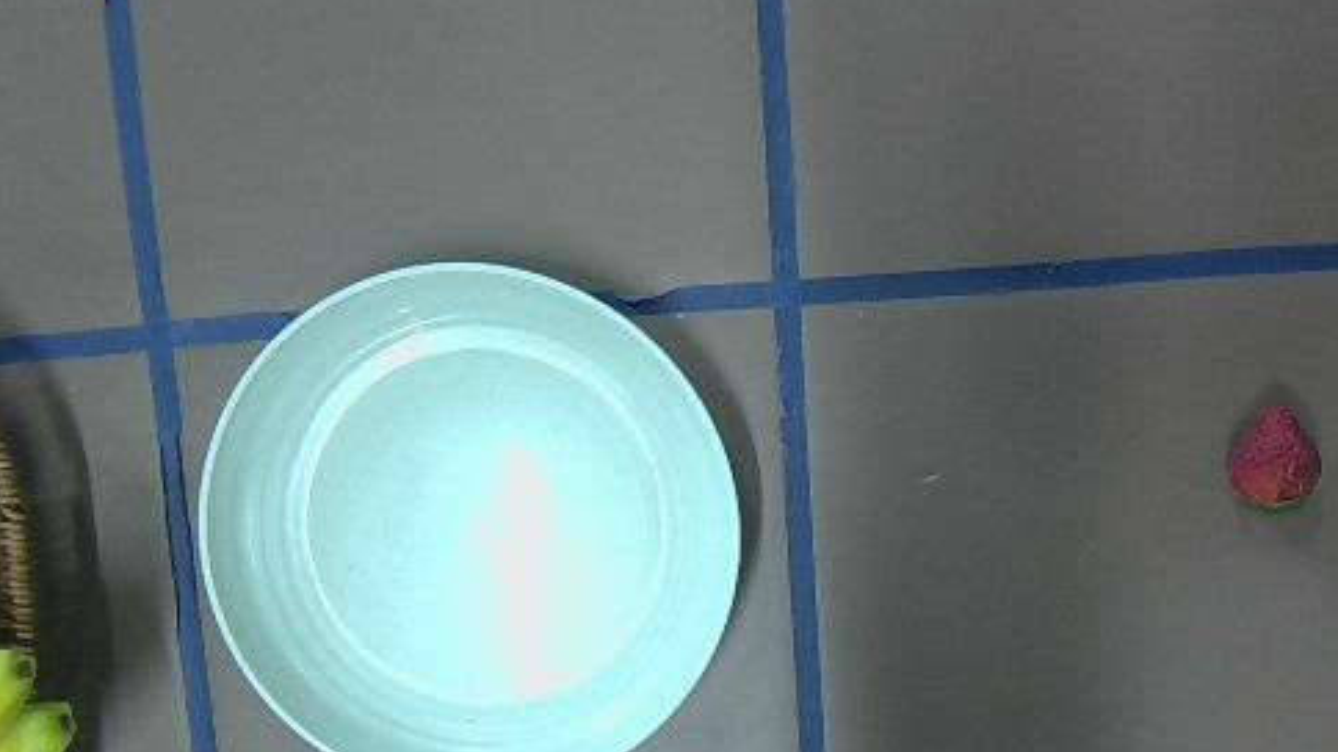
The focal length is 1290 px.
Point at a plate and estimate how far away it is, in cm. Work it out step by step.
Position in the image: (474, 523)
Edge pixels: (200, 528), (736, 528)
Apparent span = 736 - 200 = 536 px
True span: about 19.5 cm
Depth = focal length * true span / apparent span = 1290 * 19.5 / 536 = 46.9 cm
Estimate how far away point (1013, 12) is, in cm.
47.0
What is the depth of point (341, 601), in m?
0.491
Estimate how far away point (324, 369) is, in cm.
47.4
